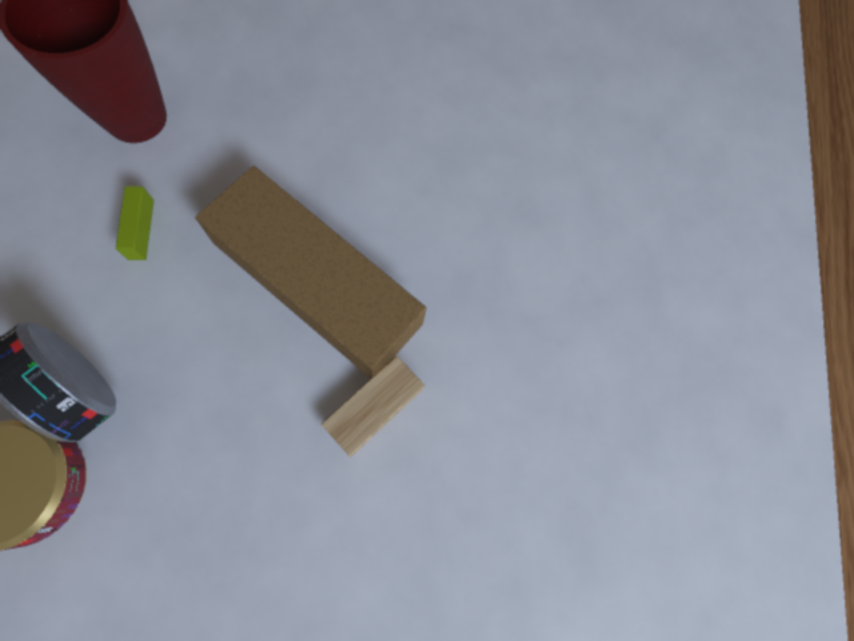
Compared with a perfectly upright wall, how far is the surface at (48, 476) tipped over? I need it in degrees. 89
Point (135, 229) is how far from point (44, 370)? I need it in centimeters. 14.0
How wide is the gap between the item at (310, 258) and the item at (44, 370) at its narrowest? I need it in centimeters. 12.9
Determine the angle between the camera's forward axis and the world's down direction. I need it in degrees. 17
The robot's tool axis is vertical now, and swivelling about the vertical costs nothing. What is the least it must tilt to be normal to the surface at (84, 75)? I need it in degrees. 86
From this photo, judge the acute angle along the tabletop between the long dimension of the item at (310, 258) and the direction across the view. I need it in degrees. 40
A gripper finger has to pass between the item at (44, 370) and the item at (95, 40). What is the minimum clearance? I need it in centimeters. 17.1
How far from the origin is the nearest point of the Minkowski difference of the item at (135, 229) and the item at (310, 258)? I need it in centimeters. 5.2
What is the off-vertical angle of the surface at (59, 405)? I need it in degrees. 43
